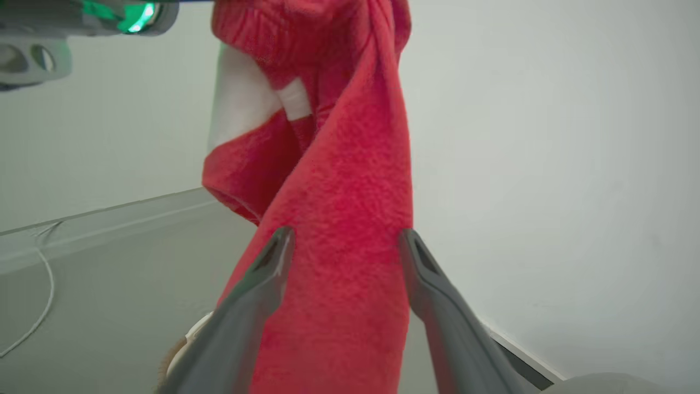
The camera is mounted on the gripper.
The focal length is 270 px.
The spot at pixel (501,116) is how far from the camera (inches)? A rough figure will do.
19 in
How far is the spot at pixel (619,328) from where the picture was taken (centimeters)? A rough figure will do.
42 cm
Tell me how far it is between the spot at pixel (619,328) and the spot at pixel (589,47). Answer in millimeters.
461 mm
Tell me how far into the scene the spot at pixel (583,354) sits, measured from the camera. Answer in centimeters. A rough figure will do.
45 cm
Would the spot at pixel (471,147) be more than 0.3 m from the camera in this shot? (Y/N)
Y
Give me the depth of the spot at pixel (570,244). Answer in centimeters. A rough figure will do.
44 cm
